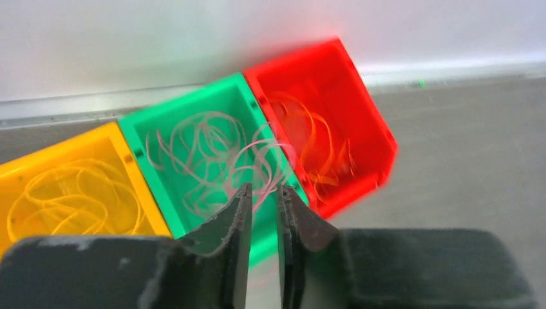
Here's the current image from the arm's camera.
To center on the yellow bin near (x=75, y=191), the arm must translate left.
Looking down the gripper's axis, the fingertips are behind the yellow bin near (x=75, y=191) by 7.3 cm.
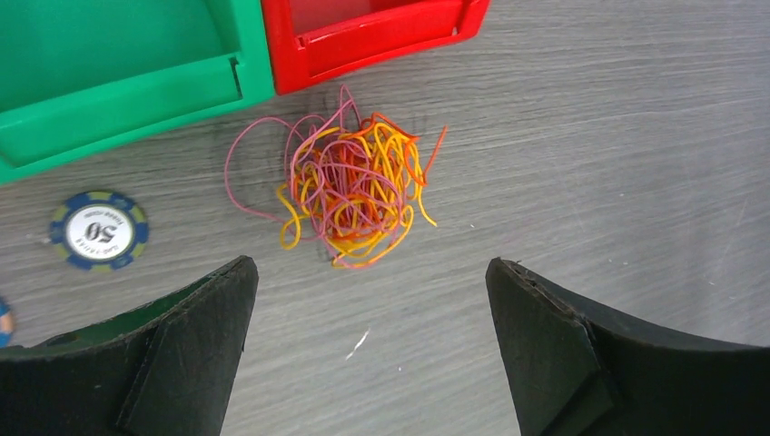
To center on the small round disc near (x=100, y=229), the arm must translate left.
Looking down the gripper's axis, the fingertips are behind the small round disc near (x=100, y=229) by 3.7 cm.
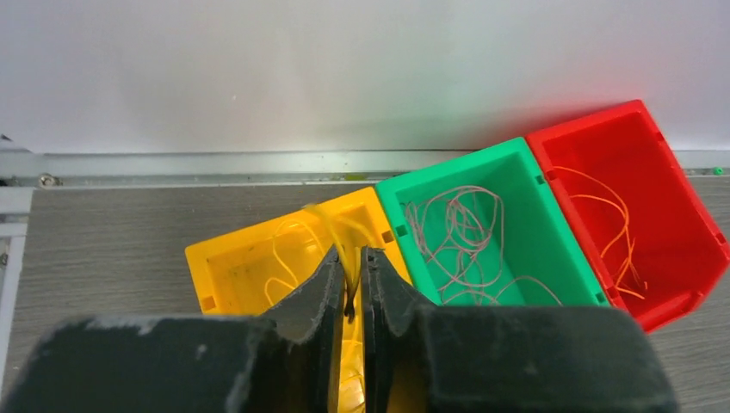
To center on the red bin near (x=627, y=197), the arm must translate right.
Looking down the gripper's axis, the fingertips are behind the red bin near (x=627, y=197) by 13.3 cm.
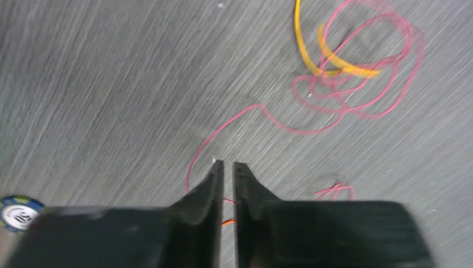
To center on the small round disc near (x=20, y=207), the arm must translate left.
